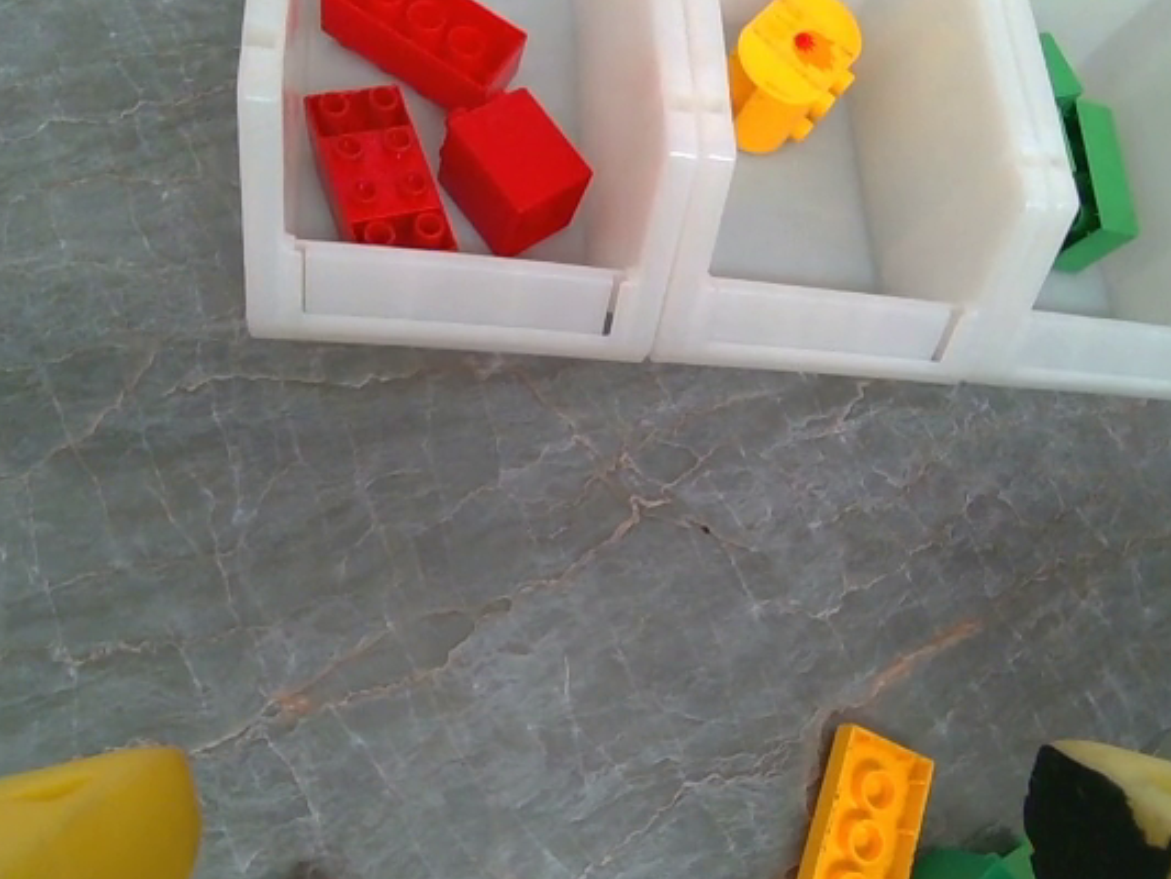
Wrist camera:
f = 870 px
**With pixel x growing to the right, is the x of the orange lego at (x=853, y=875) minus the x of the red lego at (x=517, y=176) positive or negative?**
positive

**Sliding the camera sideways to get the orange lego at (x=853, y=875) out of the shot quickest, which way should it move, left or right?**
left

